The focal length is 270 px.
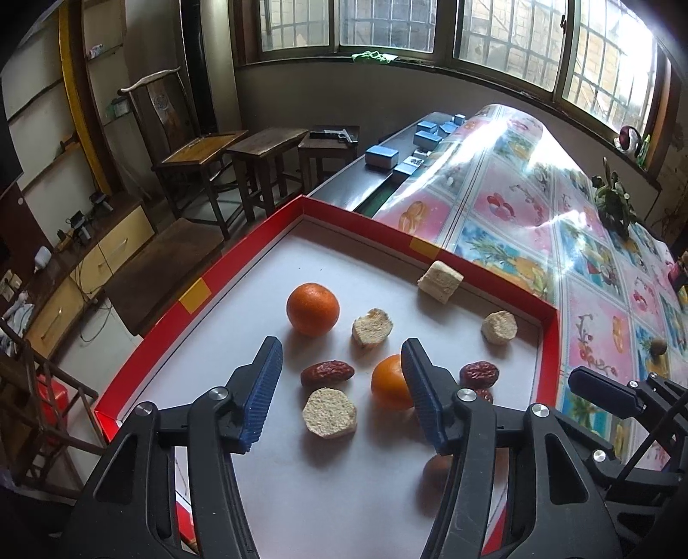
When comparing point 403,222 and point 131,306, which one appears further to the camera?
point 131,306

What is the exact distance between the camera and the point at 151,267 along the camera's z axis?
61.2cm

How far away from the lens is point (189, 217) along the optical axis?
1415 mm

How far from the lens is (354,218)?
0.753 feet

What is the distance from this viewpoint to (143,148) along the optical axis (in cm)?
111.9

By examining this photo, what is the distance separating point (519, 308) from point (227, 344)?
236mm

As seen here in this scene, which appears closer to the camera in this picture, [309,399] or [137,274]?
[309,399]

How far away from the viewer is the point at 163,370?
6.13 inches

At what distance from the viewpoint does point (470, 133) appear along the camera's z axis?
0.355 m

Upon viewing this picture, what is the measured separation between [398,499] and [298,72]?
5.768ft

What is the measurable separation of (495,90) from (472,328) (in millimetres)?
1279

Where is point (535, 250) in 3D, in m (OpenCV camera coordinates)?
(0.237, -0.037, 0.258)

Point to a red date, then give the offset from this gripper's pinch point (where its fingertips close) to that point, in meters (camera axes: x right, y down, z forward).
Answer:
(327, 373), offset (-0.007, 0.018, 0.015)

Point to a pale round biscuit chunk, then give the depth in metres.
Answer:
(329, 413), 0.129 metres

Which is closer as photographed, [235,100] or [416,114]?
[416,114]

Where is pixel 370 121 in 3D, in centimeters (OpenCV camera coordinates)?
(16.1, -87.8, 126.4)

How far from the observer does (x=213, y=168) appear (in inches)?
45.93

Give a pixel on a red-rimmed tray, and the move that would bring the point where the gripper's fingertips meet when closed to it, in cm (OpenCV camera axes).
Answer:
[241, 262], offset (-8.1, -5.0, 7.5)

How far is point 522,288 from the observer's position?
0.587 ft

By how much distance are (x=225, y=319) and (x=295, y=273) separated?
0.068 meters
